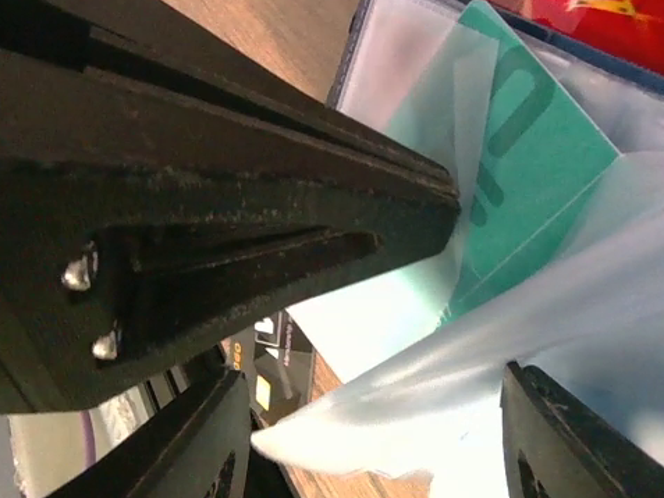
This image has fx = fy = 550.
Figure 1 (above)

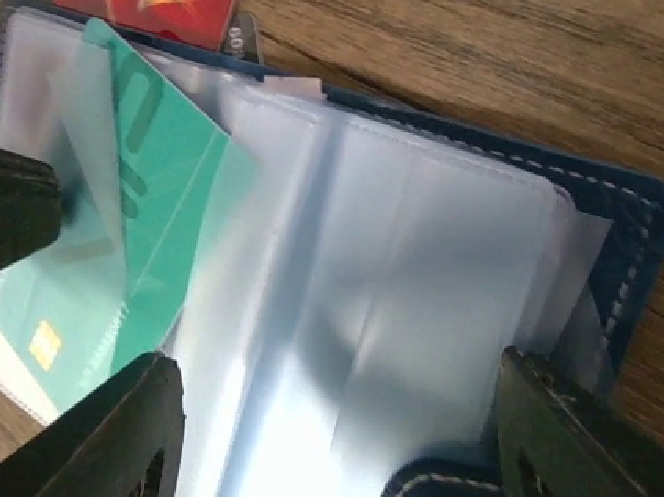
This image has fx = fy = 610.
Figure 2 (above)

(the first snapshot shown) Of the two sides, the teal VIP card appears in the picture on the right.
